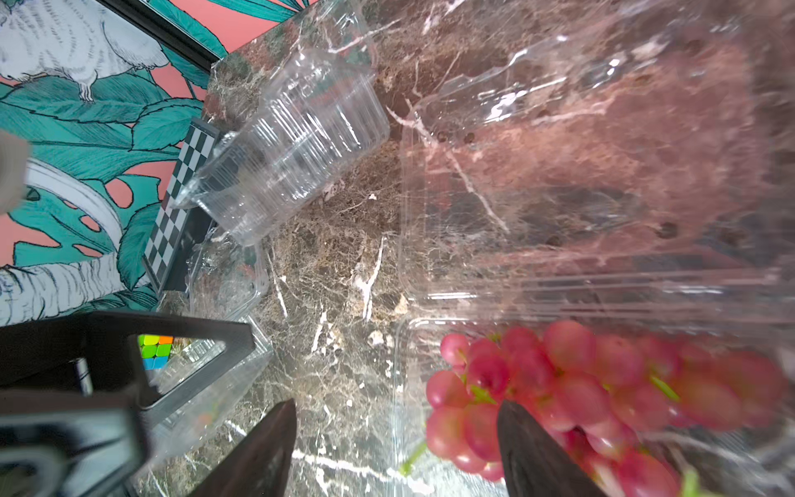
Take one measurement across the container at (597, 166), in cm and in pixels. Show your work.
Actual size ≈ 16.5 cm
Opposite edges: (595, 22), (599, 287)
Size in the image = √((599 - 595)² + (287 - 22)²) = 265 px
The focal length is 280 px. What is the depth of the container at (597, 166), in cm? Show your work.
Depth = focal length · actual size / size in the image = 280 · 16.5 / 265 = 17.4 cm
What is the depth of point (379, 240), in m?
0.255
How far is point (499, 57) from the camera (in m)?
0.219
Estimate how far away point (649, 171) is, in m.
0.159
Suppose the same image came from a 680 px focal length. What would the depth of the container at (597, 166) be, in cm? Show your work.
Depth = focal length · actual size / size in the image = 680 · 16.5 / 265 = 42.3 cm
